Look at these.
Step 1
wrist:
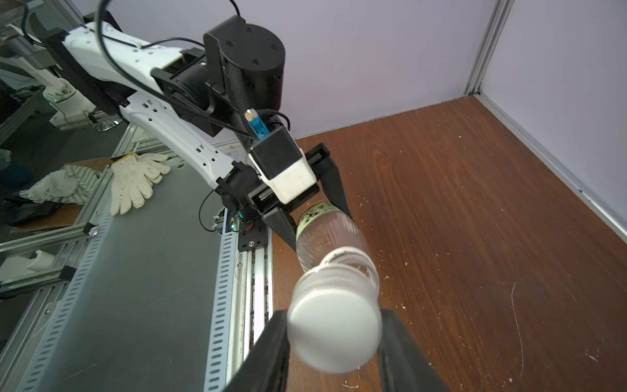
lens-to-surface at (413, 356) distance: 67 millimeters
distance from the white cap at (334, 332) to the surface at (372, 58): 688 millimeters
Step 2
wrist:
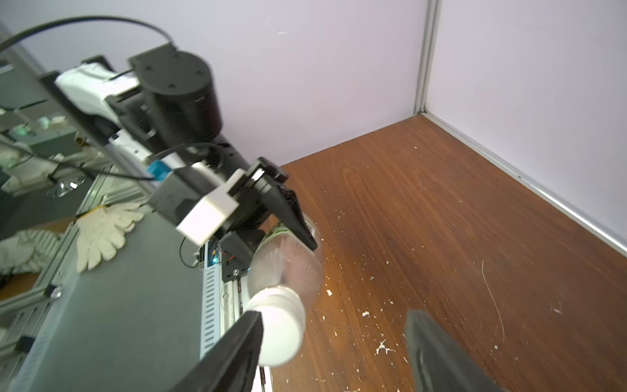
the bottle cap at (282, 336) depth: 130 millimeters
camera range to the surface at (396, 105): 845 millimeters
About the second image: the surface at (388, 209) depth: 588 millimeters
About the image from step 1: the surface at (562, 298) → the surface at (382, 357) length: 516 millimeters
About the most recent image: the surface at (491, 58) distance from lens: 548 millimeters
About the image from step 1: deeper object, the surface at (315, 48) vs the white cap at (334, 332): the surface at (315, 48)
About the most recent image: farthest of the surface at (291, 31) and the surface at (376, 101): the surface at (376, 101)
